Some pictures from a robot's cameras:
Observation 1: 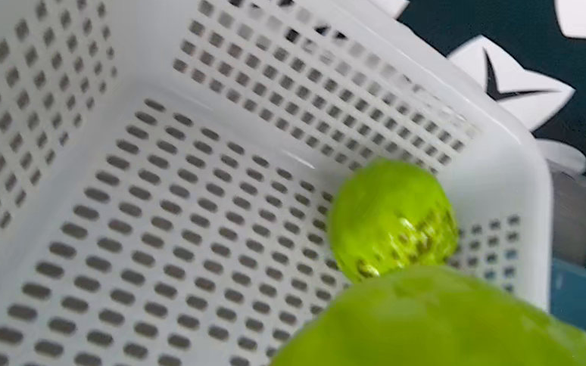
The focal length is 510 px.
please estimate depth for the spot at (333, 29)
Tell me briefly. Somewhere near 26.3 centimetres.
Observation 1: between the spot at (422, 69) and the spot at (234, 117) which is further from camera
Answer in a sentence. That would be the spot at (234, 117).
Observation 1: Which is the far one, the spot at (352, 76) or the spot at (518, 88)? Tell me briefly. Farther: the spot at (518, 88)
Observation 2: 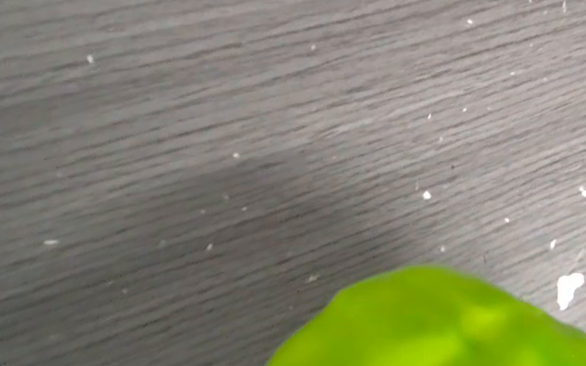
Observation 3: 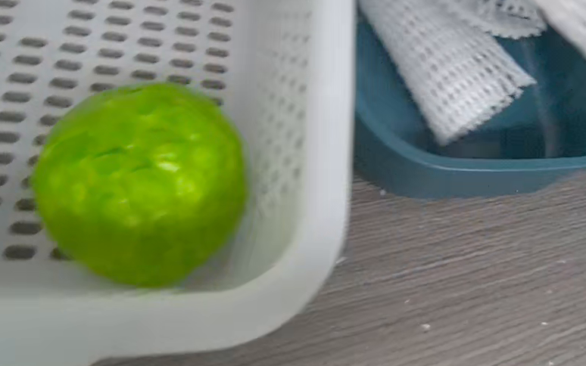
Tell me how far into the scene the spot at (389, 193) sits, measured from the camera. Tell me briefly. Roughly 27.5 centimetres from the viewpoint.
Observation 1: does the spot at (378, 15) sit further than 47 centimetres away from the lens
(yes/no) no
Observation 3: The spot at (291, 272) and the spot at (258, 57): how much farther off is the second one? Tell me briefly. Something like 13.5 centimetres.
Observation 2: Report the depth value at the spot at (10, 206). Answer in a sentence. The camera is 12.9 centimetres from the spot at (10, 206).
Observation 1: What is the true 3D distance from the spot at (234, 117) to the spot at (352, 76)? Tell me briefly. Just about 8.0 centimetres.
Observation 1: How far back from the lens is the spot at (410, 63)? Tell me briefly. About 26.6 centimetres from the camera.
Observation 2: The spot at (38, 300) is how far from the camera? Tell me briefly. Depth: 12.7 centimetres.
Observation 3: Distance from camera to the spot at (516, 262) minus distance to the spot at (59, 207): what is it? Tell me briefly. Roughly 6.2 centimetres farther from the camera.
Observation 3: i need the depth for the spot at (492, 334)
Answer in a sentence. It's 24.9 centimetres away.
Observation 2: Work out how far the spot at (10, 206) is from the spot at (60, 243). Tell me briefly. approx 1.2 centimetres
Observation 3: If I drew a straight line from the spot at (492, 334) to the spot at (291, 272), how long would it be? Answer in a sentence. The distance is about 15.3 centimetres.
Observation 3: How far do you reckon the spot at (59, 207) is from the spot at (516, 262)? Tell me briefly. Roughly 21.3 centimetres in a straight line.
